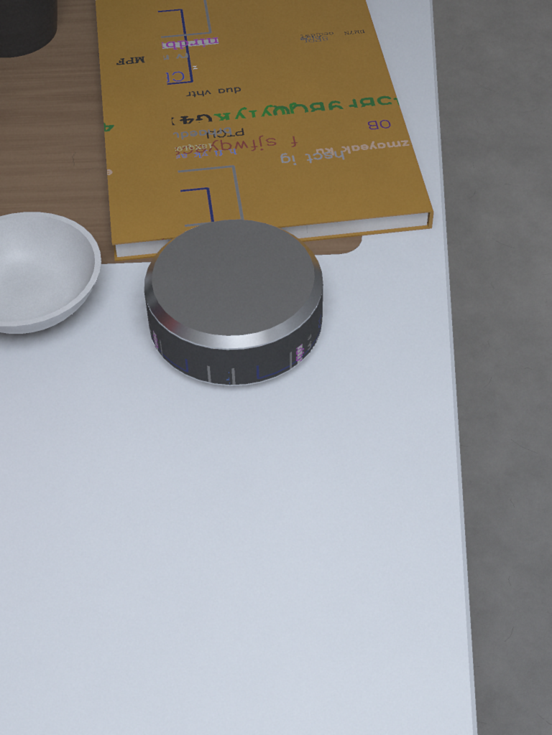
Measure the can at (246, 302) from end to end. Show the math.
True size ≈ 8.2 cm
Edge pixels: (146, 302), (322, 302)
Size in the image = 322 - 146 = 176 px
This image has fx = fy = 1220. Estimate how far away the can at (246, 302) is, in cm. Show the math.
Depth = focal length · true size / size in the image = 1220 · 8.2 / 176 = 56.8 cm
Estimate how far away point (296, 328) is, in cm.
55.9
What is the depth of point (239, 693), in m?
0.476
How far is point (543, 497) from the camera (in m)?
1.322
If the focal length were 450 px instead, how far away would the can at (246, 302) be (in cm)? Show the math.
Depth = focal length · true size / size in the image = 450 · 8.2 / 176 = 21.0 cm
